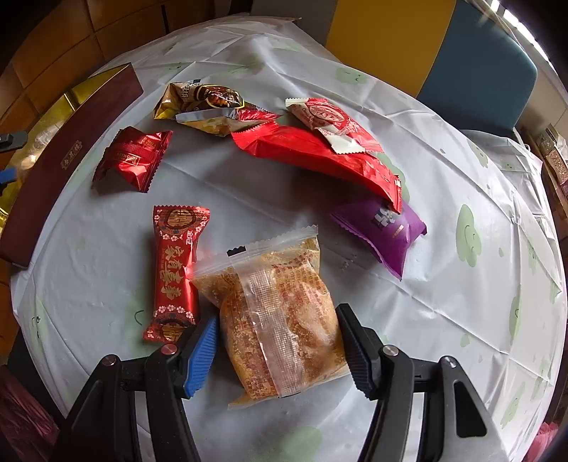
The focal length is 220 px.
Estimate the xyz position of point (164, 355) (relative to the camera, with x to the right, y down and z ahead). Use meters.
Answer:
(-0.044, 0.041, 0.068)

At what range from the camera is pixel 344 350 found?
0.09 meters

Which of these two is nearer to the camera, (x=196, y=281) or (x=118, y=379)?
(x=118, y=379)

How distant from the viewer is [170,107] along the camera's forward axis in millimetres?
141

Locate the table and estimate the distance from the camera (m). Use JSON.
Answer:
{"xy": [443, 284], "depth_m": 0.129}

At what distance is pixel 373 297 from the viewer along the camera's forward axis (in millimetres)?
124

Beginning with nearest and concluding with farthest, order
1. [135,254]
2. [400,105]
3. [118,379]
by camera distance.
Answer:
[118,379] < [135,254] < [400,105]

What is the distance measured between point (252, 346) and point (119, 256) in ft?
0.36

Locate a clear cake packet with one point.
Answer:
(277, 313)

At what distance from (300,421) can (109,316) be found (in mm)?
136

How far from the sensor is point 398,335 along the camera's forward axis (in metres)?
0.12

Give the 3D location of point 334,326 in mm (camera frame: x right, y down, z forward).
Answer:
(26, 37, 97)

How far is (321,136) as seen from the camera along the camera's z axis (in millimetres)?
144

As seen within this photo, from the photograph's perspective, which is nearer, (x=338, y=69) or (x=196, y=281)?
(x=196, y=281)

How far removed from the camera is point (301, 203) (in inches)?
5.62

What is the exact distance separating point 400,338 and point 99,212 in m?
0.24

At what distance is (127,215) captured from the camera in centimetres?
13.2

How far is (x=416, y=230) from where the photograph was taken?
0.393 ft

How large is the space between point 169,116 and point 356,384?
0.741 ft
